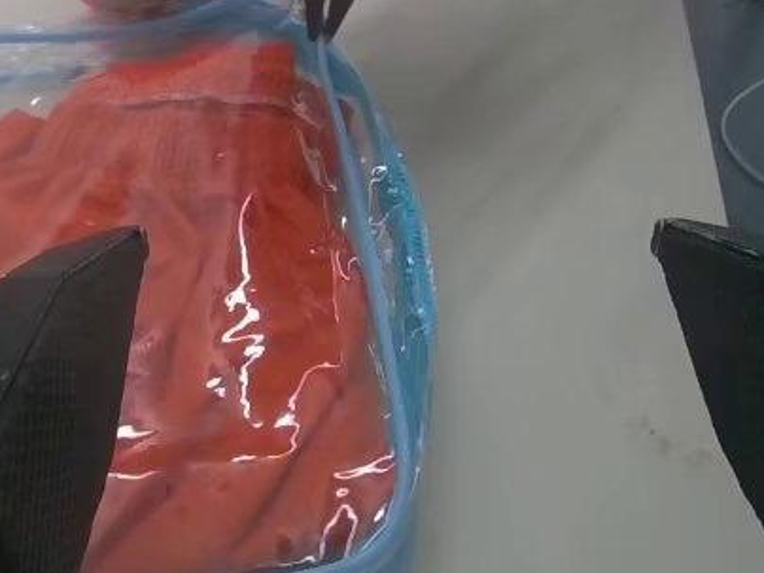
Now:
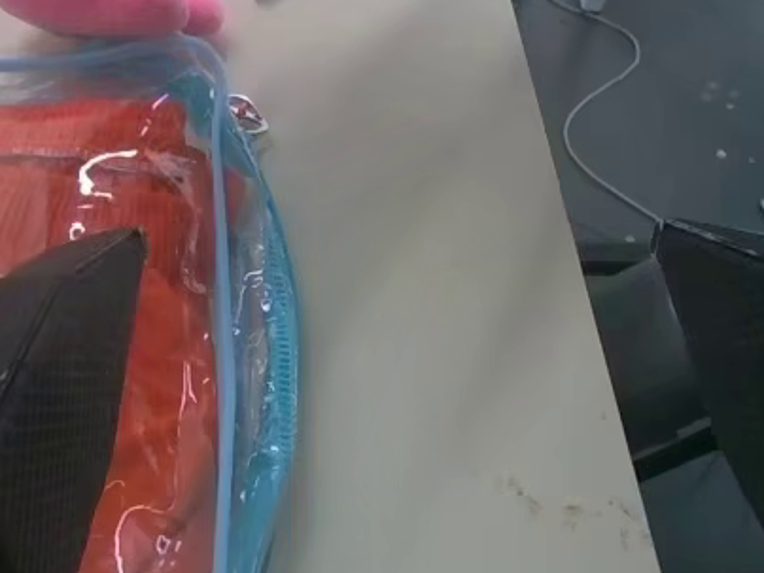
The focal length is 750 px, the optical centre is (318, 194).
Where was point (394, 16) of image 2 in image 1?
out of view
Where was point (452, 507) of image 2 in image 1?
[583, 438]
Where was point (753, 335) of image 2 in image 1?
on the gripper
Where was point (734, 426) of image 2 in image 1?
on the gripper
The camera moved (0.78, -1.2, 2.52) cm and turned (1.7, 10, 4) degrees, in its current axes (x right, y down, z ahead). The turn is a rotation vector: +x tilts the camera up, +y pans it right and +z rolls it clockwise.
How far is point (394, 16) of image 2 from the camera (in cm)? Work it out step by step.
Same point in image 1: out of view, so can't triangulate
Depth ≈ 35.9 cm
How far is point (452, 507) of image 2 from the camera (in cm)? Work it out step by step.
Same point in image 1: (583, 438)
Lens distortion: small
Corrected for the turn = (583, 438) rotated by (-1.7, -10, -4) degrees = (461, 437)
Parallax in y = 437 - 507 = -70 px
Pixels from centre = 437 - 194 = 243 px
Depth = (focal length × move down - pixels from centre × move ahead) / parallax = (750 × (-1.2) - 243 × 2.52) / (-70) = (-900 - 612.36) / (-70) = -1512.36 / (-70) = 21.6 cm
